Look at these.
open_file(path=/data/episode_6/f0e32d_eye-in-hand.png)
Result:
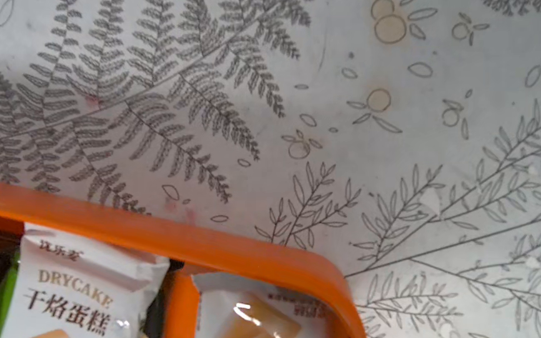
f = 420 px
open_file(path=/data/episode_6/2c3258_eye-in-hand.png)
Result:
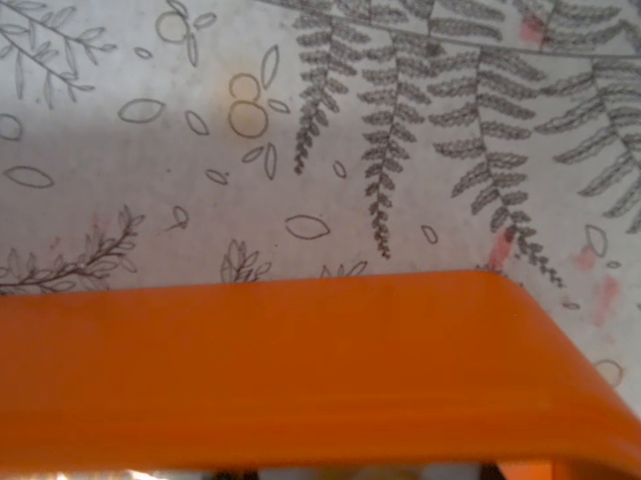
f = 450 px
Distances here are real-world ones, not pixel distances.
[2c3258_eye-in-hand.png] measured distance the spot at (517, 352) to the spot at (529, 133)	5 cm.
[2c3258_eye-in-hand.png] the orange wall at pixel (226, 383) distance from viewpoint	7 cm.
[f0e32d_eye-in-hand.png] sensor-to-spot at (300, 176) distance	16 cm.
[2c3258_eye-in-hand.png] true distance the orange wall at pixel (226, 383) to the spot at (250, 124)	6 cm.
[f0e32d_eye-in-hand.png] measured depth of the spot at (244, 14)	17 cm.
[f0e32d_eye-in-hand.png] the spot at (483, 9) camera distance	16 cm.
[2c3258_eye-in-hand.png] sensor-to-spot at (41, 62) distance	11 cm.
